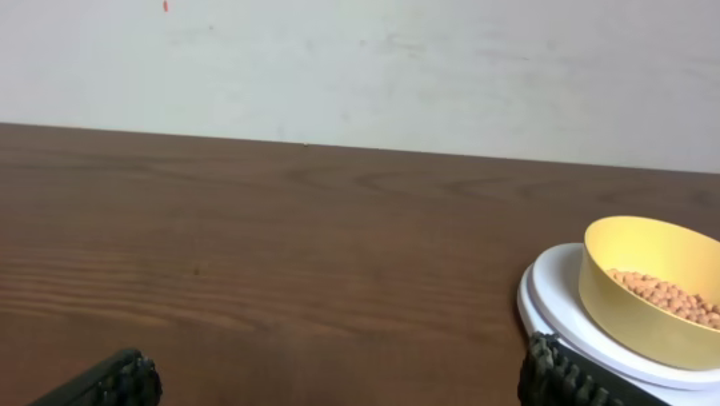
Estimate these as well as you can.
How much farther forward along the approach axis is the pale-yellow bowl at (646,245) than the fingertips? Round it.
about 22 cm
How much farther forward along the approach axis is the scale at (716,394) than the fingertips? Round it.
about 12 cm
Which way should you move, and how far in each direction, so you point directly at the scale at (716,394)? Round it.
right: 24 cm, down: 15 cm
